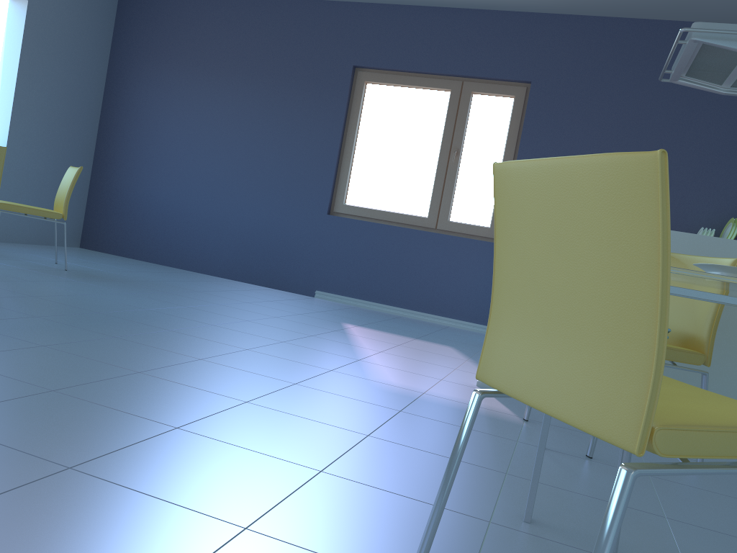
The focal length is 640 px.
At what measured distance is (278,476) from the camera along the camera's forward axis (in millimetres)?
1382

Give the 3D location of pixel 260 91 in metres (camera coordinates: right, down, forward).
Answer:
(-0.95, -1.62, 5.60)

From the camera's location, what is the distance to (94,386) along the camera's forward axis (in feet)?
5.89

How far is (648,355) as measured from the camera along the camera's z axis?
31.0 inches

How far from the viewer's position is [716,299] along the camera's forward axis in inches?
49.7

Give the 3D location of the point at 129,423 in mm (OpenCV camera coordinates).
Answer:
(-577, 356, 1544)

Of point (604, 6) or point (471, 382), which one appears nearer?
point (471, 382)

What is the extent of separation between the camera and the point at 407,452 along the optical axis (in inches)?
67.1

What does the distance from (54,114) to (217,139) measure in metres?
1.43

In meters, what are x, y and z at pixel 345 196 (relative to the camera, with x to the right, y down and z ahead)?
(-0.20, -0.67, 5.41)

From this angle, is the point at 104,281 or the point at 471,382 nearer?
the point at 471,382

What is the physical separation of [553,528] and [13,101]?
5415 millimetres

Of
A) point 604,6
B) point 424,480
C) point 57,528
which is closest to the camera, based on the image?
point 57,528

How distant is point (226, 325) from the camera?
3224 millimetres

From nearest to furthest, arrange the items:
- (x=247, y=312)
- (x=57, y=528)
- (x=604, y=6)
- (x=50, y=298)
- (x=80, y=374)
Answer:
(x=57, y=528) → (x=80, y=374) → (x=50, y=298) → (x=247, y=312) → (x=604, y=6)

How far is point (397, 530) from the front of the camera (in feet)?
4.01

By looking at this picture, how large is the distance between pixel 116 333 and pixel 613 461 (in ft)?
6.22

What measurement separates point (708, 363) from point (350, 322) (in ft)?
8.09

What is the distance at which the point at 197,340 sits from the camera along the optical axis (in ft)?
8.83

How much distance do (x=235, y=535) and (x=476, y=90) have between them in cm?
455

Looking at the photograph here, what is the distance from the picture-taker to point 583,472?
181 cm

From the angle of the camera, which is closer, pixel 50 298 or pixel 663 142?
pixel 50 298

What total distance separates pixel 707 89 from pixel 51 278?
370 centimetres
